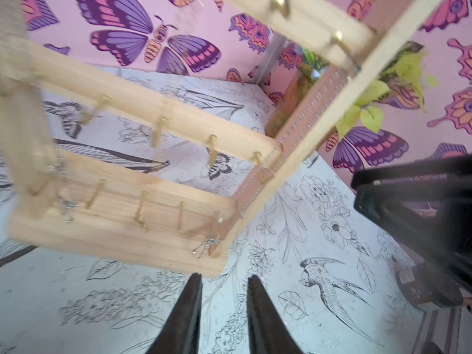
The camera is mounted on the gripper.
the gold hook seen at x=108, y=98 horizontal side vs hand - left
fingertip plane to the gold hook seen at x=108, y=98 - 0.08 m
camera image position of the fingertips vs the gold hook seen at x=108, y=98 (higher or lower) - lower
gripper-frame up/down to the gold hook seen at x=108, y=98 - up by 0.07 m
